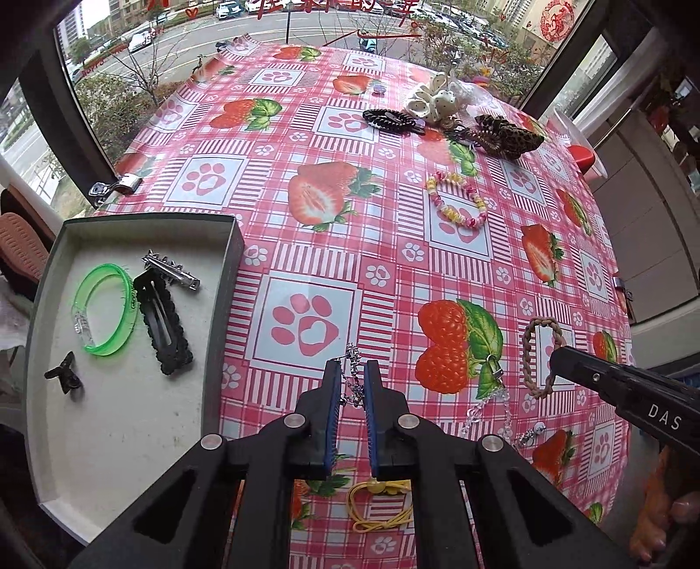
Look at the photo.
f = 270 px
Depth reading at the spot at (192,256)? Estimated at 185 mm.
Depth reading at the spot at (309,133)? Estimated at 257 mm.
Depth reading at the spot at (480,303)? Estimated at 220 mm.
